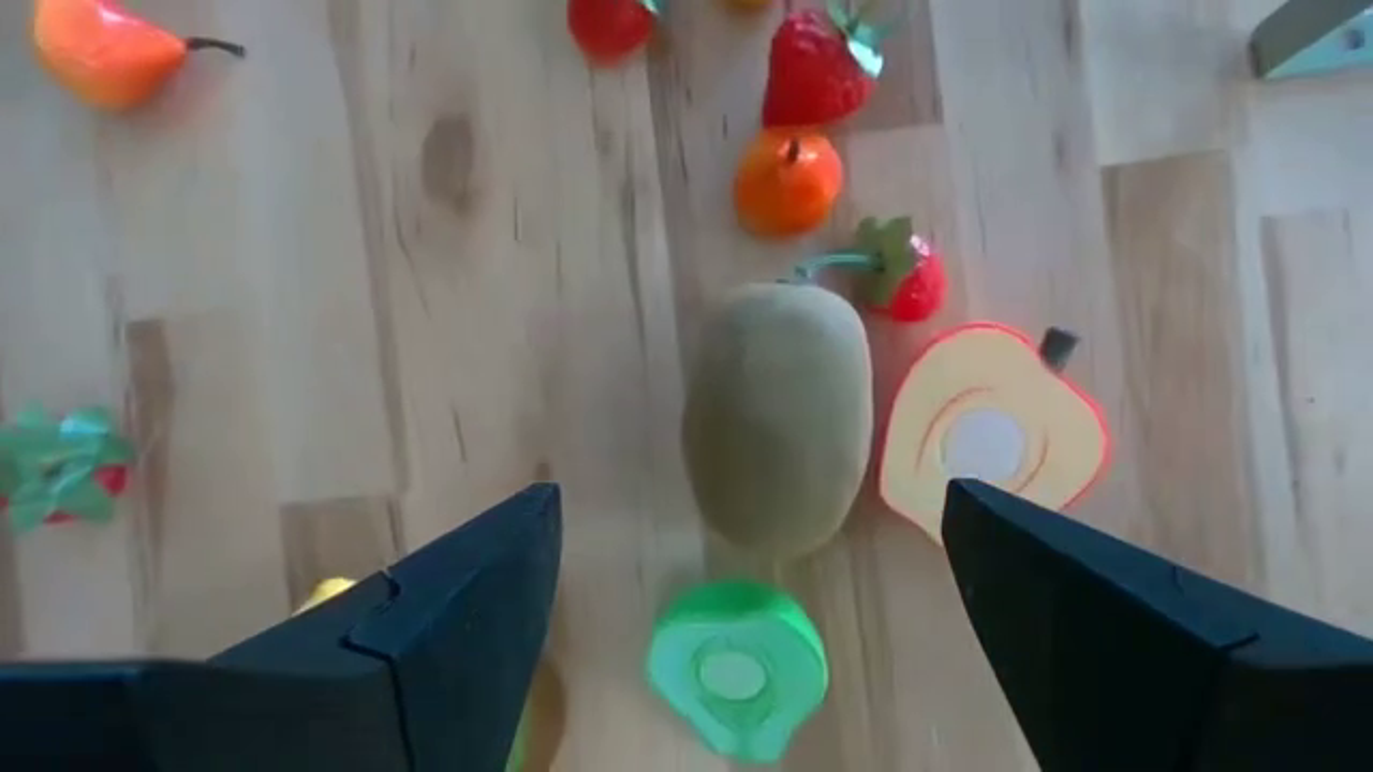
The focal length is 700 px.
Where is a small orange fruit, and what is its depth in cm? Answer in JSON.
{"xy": [788, 181], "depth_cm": 18.2}
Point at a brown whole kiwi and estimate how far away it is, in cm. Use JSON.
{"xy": [777, 419], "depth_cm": 16.8}
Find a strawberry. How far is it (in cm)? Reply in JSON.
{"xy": [906, 273], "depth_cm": 18.8}
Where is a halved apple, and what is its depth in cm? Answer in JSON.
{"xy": [992, 447], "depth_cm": 17.8}
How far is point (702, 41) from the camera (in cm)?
21.2
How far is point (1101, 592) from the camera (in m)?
0.071
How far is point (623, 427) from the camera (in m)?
0.211
